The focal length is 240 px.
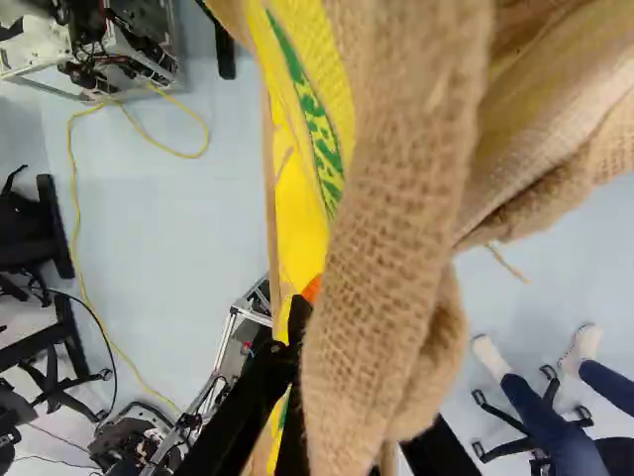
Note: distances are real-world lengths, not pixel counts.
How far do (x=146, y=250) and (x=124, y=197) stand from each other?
29.2 centimetres

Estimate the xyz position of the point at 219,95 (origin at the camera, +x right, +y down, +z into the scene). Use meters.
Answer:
(-0.483, -0.690, 1.071)

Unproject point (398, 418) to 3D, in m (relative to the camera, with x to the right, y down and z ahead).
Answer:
(0.025, 0.058, 0.080)

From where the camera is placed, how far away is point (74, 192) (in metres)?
1.25

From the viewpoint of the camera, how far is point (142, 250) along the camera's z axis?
128.6 centimetres

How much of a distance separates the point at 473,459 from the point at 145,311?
6.915 ft

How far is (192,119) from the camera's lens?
110.7cm

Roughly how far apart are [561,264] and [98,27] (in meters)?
2.04

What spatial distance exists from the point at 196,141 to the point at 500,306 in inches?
67.16

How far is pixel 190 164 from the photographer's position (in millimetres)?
1160

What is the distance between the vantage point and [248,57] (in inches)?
39.78

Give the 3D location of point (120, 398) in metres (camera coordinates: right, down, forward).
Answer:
(-1.352, 0.994, 1.528)

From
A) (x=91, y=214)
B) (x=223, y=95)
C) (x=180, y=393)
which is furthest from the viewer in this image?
(x=180, y=393)

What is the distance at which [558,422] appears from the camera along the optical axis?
0.80 meters

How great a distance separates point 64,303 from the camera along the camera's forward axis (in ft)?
4.54

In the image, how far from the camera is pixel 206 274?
1283 mm

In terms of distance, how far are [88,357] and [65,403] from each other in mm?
312

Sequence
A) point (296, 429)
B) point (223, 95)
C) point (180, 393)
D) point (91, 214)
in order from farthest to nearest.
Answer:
point (180, 393) > point (91, 214) > point (223, 95) > point (296, 429)

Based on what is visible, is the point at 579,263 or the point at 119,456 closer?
the point at 579,263

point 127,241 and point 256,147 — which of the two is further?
point 127,241

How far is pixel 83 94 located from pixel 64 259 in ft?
2.91

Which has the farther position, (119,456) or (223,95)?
(119,456)

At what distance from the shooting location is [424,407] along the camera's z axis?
0.265 feet
